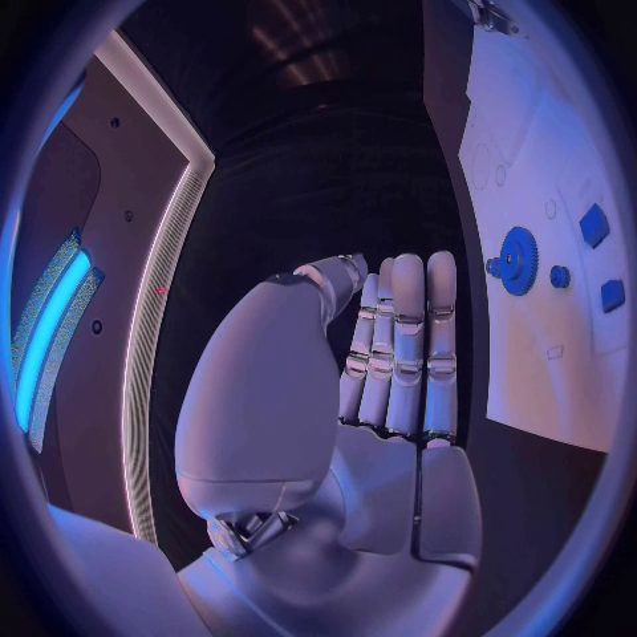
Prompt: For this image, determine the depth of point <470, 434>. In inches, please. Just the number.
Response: 9.4

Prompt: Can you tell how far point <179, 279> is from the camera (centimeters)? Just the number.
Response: 127.6

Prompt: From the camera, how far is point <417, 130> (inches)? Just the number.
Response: 28.9

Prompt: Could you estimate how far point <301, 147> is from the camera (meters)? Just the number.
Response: 1.009

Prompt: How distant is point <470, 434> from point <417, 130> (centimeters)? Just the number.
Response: 118.7

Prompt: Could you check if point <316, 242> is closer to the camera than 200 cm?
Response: Yep.

